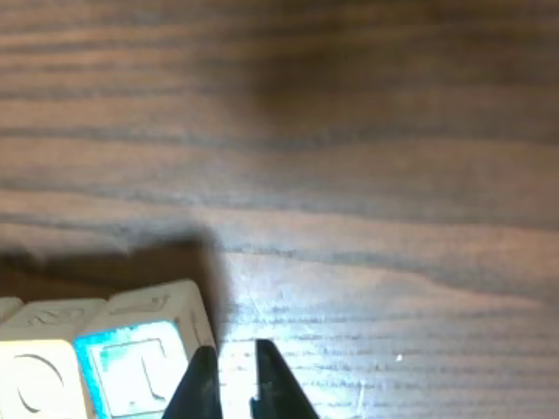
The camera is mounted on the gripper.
<question>How much distance separates the camera from the spot at pixel (415, 376)? [inches] Roughly is fine. Answer in a sentence.</question>
<answer>From the viewpoint of this photo, the spot at pixel (415, 376) is 6 inches away.</answer>
<question>Depth to the spot at pixel (447, 141), please. [inches] Roughly is fine. Answer in a sentence.</question>
<answer>The picture puts the spot at pixel (447, 141) at a depth of 6 inches.</answer>
<question>What's the camera depth reading for the spot at pixel (197, 337)? [inches] Roughly is fine. Answer in a sentence.</question>
<answer>Looking through the camera, the spot at pixel (197, 337) is about 6 inches away.</answer>
<question>Can you tell if the spot at pixel (138, 241) is more than 8.7 inches away from the camera? Return a boolean.</question>
<answer>false</answer>
